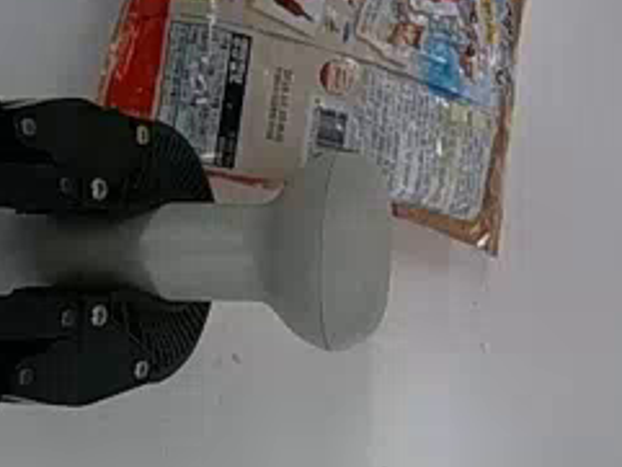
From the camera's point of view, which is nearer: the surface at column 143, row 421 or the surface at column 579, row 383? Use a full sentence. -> Of the surface at column 143, row 421 and the surface at column 579, row 383, the shallower in depth is the surface at column 143, row 421.
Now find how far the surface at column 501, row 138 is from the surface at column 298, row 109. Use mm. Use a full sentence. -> The estimated distance from the surface at column 501, row 138 to the surface at column 298, row 109 is 128 millimeters.
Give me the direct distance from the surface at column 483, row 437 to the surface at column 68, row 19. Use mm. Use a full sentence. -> In the real scene, the surface at column 483, row 437 and the surface at column 68, row 19 are separated by 335 millimeters, point to point.
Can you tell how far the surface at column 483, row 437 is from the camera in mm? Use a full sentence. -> Seen from the camera, the surface at column 483, row 437 lies at a depth of 359 millimeters.
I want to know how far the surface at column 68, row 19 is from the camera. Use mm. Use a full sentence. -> The camera depth at the surface at column 68, row 19 is 272 millimeters.
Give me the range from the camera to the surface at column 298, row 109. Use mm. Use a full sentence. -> The camera depth at the surface at column 298, row 109 is 261 millimeters.
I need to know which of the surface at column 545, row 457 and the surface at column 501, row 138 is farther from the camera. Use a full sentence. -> From the camera's viewpoint, the farther of the surface at column 545, row 457 and the surface at column 501, row 138 is the surface at column 545, row 457.
